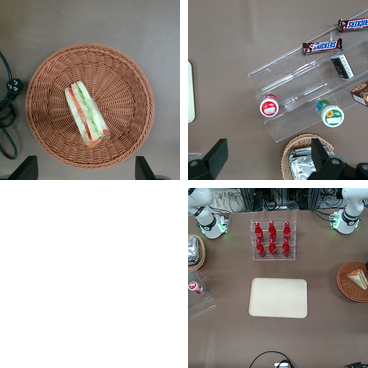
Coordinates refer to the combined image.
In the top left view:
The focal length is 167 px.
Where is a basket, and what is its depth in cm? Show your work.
Pixel: (129, 86)
Endpoints: (25, 106), (154, 106)
Apparent span = 154 - 25 = 129 px
Real span ≈ 28.9 cm
Distance from the camera = focal length × real span / apparent span = 167 × 28.9 / 129 = 37.4 cm
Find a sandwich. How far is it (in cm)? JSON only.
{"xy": [87, 113], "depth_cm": 33.6}
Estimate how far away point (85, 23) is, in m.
0.39
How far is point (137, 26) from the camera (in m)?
0.39
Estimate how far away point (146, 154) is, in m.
0.45
